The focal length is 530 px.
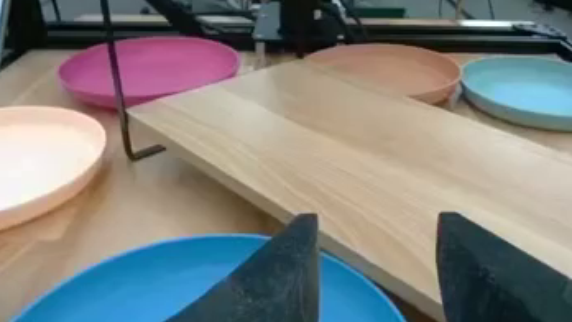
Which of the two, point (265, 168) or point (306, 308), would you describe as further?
point (265, 168)

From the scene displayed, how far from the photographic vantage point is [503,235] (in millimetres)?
295

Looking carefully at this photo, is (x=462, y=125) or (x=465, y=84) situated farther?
(x=465, y=84)

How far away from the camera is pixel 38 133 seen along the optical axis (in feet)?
1.700

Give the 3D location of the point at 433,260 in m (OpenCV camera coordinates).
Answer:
(0.079, 0.053, 0.280)

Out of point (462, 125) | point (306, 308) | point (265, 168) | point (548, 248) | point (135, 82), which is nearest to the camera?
point (306, 308)

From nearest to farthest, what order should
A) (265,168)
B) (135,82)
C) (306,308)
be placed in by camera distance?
(306,308), (265,168), (135,82)

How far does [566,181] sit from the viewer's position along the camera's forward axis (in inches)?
13.64

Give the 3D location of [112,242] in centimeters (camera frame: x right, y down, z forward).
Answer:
(-11.6, 5.5, 37.3)

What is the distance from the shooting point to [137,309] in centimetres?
30.4

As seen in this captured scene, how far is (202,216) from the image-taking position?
15.65 inches

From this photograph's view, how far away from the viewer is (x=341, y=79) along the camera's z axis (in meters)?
0.505

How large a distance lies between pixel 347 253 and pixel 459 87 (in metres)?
0.385

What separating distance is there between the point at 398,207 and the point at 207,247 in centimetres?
11.7

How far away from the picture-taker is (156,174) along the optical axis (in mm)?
449

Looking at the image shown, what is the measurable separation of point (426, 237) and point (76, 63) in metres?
0.484

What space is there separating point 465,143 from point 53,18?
643mm

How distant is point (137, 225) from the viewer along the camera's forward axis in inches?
15.33

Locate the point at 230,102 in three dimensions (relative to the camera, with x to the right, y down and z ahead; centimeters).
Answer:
(-4.6, -5.0, 45.7)

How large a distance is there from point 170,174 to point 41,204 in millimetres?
97

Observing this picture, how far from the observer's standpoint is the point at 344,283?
0.296 meters

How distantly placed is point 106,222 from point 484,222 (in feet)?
0.853

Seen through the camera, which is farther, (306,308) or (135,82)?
(135,82)
